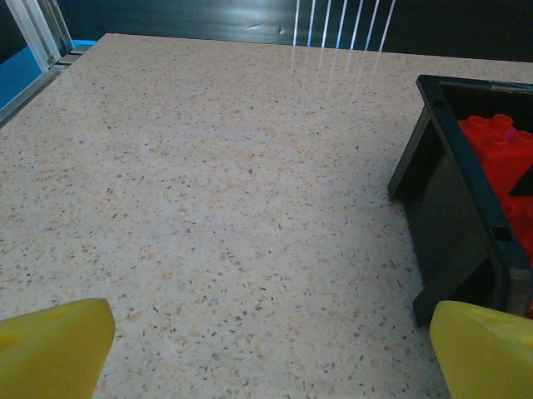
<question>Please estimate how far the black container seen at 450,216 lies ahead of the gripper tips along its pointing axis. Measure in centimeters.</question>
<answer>7.4 centimeters</answer>
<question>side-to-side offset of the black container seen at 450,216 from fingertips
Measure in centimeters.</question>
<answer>right: 8.9 centimeters</answer>
